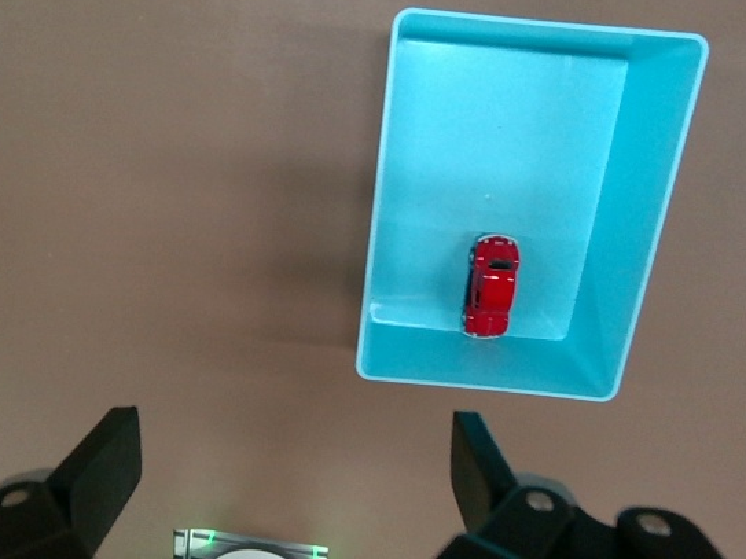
Determine the physical width of the blue box located at (665, 194). (Unit: centimetres) -> 25.5 centimeters
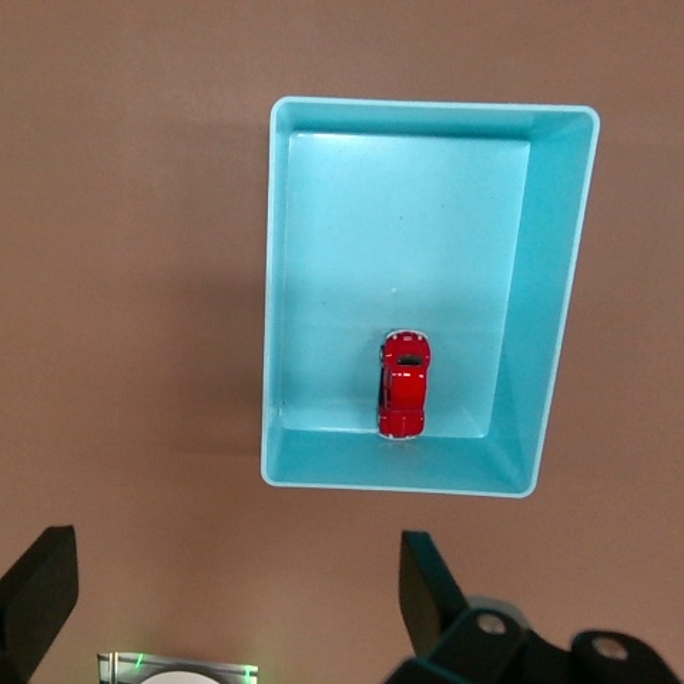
Determine the physical width of the toy located at (402, 384). (Unit: centimetres) -> 4.2 centimeters
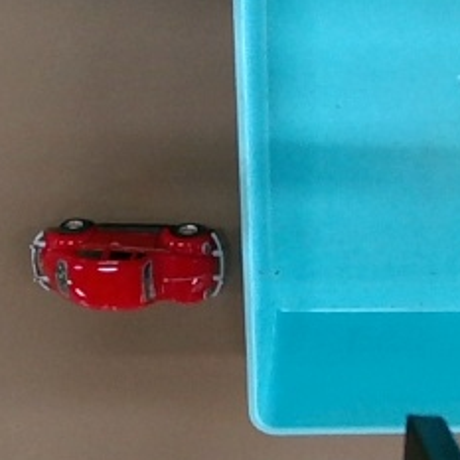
Determine the physical width of the red beetle toy located at (127, 263). (Unit: centimetres) -> 5.2 centimeters
